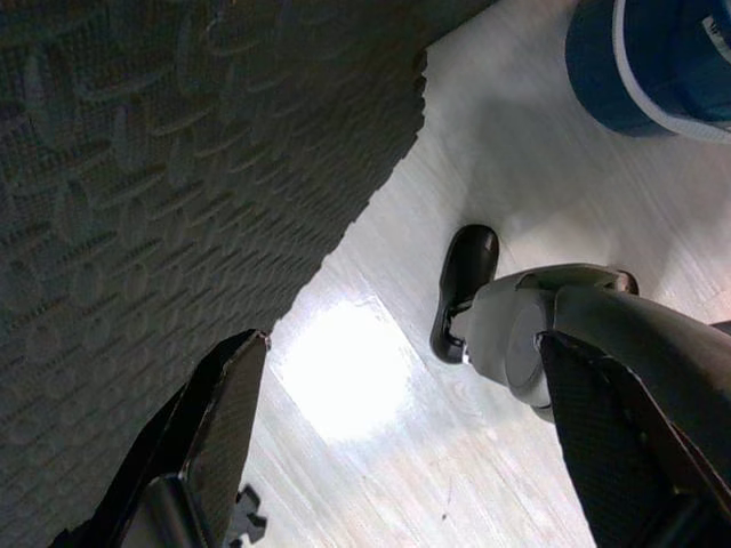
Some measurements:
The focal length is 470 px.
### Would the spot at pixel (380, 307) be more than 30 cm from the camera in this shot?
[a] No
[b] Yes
b

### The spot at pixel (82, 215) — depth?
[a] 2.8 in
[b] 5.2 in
b

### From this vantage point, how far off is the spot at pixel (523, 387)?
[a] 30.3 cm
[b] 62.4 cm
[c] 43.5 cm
a

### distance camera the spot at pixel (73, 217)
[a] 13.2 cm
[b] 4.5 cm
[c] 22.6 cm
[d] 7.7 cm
a

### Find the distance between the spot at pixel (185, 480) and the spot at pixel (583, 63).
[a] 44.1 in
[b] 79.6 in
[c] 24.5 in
c

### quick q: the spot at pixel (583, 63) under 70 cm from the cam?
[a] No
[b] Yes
b

